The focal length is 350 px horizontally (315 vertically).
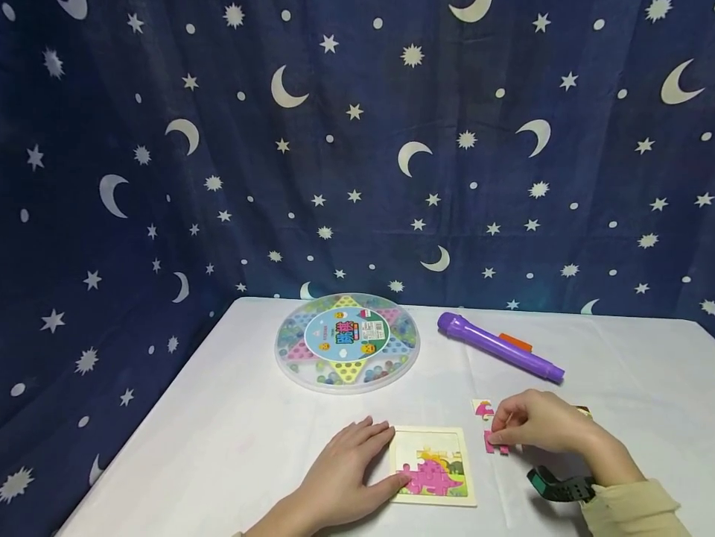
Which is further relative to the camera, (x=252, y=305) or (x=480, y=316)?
(x=252, y=305)

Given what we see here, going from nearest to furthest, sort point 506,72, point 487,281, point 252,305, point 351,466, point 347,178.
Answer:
1. point 351,466
2. point 506,72
3. point 347,178
4. point 487,281
5. point 252,305

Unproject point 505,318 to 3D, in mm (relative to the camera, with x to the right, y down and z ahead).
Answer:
(311, 118, 726)

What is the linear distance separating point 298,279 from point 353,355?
10.66 inches

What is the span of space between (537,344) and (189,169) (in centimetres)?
75.8

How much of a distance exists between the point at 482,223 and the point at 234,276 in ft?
1.880

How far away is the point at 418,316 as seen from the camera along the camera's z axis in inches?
29.21

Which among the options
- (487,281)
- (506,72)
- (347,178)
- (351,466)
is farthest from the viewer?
(487,281)

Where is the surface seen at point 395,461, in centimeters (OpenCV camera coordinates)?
(5.3, 29.7, 48.2)

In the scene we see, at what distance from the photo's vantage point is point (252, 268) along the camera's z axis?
2.698 feet

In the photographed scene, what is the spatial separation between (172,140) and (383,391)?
60.2 centimetres

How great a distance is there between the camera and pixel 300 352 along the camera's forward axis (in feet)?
2.162

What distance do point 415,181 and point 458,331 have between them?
13.00 inches

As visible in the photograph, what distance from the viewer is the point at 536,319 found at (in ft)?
2.377

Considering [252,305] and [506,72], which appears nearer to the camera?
[506,72]

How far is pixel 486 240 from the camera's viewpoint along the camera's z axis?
27.62 inches

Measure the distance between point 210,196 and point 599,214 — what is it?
0.761 meters

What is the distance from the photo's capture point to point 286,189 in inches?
27.30

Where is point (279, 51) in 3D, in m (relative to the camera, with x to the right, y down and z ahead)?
(-0.125, -0.384, 0.559)

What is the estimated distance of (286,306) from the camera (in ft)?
2.614

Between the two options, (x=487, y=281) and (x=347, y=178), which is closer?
(x=347, y=178)

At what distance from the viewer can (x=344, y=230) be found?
729 mm

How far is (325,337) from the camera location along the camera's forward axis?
2.247ft
